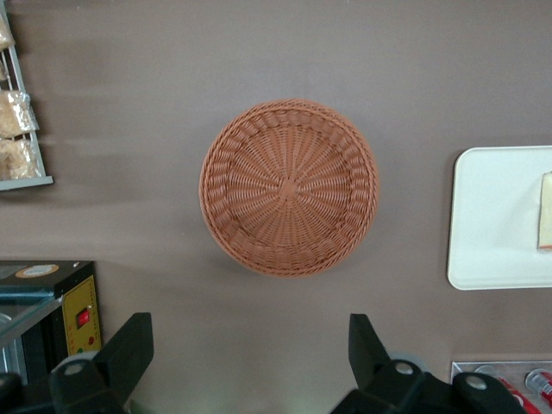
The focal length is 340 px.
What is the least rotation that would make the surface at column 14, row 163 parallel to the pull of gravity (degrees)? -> around 74°
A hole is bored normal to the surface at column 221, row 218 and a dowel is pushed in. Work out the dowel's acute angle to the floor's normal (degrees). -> around 57°
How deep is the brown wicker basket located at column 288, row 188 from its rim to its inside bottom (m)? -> around 0.047 metres
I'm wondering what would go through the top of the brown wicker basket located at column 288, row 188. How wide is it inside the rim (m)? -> around 0.274 metres
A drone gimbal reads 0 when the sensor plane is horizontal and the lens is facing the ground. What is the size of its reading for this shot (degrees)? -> around 10°
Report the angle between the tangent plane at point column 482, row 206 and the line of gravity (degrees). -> around 90°
